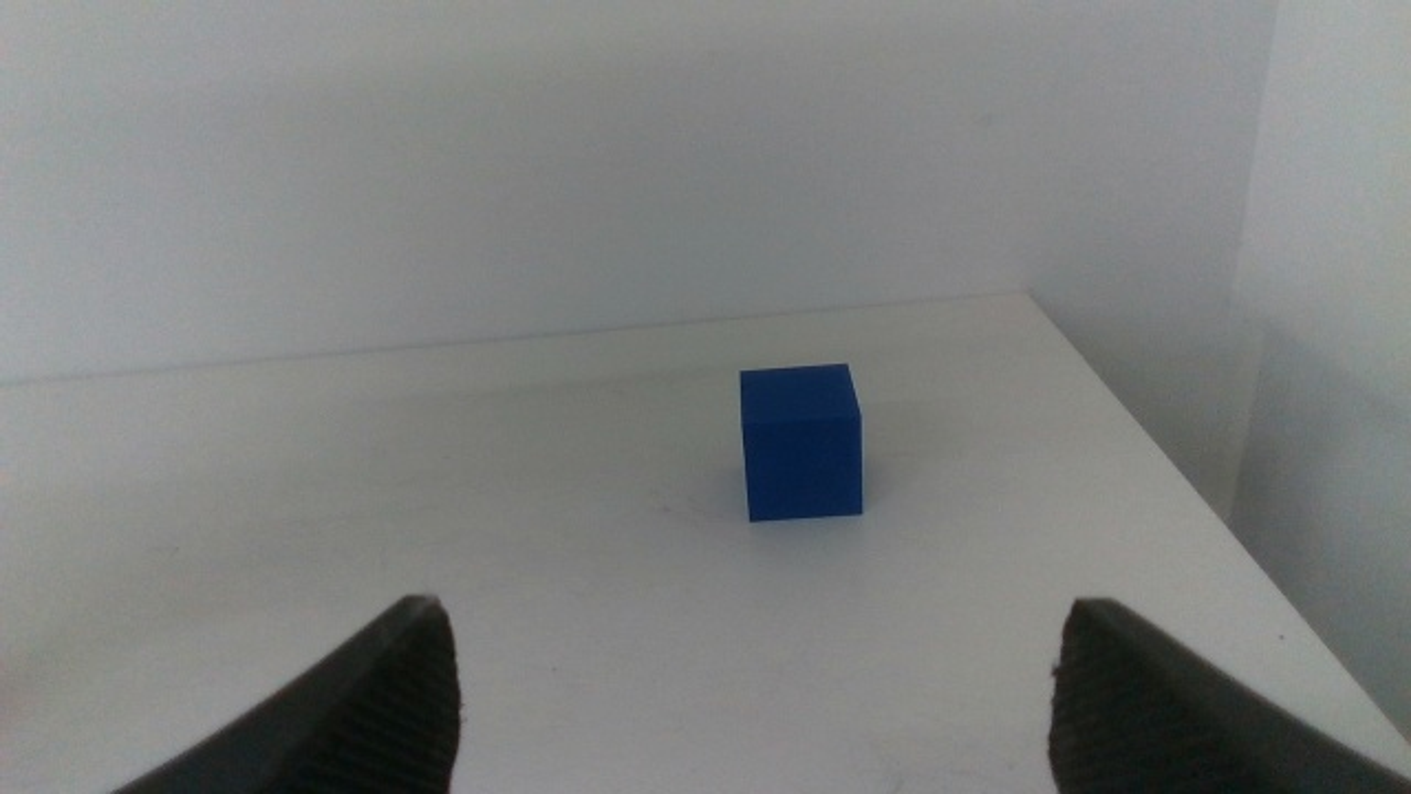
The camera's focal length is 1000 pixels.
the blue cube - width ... 0.051 m
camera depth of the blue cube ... 0.433 m
